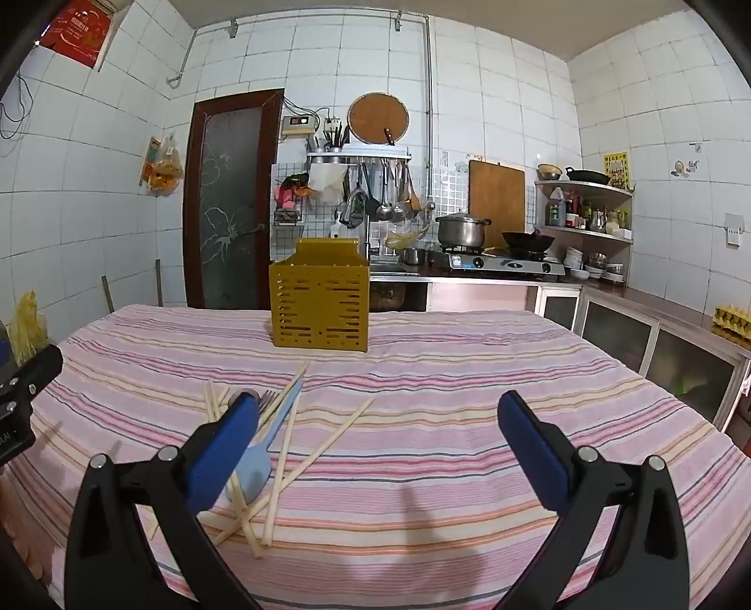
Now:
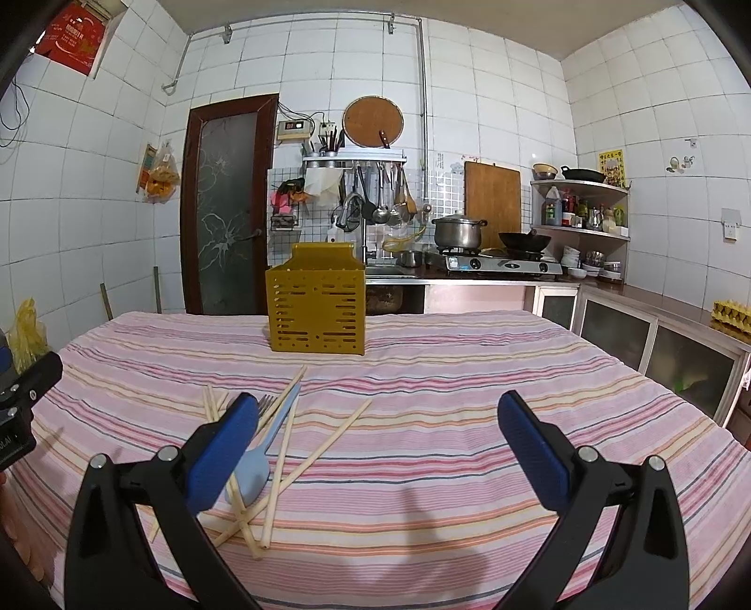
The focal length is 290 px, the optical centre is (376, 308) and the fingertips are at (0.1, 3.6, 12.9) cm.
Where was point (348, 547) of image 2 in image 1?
[351, 546]
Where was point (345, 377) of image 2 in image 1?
[348, 374]
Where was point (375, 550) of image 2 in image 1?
[378, 549]
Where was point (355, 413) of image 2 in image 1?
[358, 410]
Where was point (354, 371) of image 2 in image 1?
[357, 368]
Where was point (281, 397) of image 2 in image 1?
[283, 393]
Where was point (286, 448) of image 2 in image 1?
[288, 445]
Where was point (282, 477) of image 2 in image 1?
[284, 474]
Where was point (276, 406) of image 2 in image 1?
[278, 402]
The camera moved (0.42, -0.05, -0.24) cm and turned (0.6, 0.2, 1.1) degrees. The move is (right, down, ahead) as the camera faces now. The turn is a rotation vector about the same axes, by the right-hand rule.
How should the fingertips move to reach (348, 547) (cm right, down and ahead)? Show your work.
Same point in image 1: (351, 546)
Lens distortion: too large to triangulate
Estimated depth ≈ 13.6 cm
Right of the camera ≈ -1.8 cm
Down from the camera ≈ 15.2 cm
Offset = (right, down, depth) - fingertips = (-1.8, 15.2, 13.6) - (0.1, 3.6, 12.9) = (-1.9, 11.6, 0.7) cm
Is that point where the fingertips would close? no
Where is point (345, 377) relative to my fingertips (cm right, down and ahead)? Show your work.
Same point in image 1: (348, 374)
Lens distortion: small
Corrected for the turn = (348, 374) rotated by (-0.6, -0.2, -1.1) degrees = (348, 378)
Parallax in x = 348 - 345 = 3 px, too small to triangulate
Estimated depth ≈ 36.0 cm
Right of the camera ≈ -4.0 cm
Down from the camera ≈ 8.8 cm
Offset = (right, down, depth) - fingertips = (-4.0, 8.8, 36.0) - (0.1, 3.6, 12.9) = (-4.1, 5.2, 23.1) cm
Is that point where the fingertips would close? no
